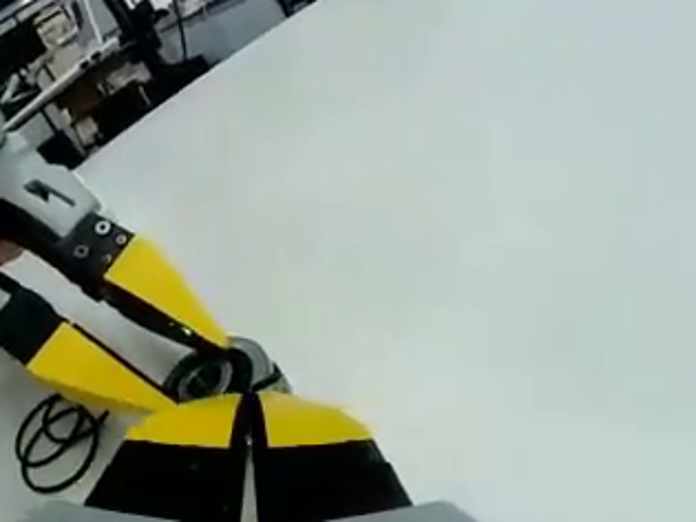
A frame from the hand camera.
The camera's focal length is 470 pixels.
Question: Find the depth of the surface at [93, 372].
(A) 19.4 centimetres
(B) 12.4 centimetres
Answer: (B)

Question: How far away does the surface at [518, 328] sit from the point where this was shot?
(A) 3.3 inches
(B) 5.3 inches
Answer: (B)

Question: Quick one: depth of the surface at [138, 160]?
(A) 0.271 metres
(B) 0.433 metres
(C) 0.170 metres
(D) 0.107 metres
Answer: (B)

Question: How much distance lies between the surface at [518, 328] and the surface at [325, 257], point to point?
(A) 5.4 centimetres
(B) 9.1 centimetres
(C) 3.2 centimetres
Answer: (B)

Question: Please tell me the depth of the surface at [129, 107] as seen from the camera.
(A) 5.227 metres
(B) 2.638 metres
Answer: (B)

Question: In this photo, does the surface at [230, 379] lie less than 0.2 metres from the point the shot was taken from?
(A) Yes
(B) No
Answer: (A)

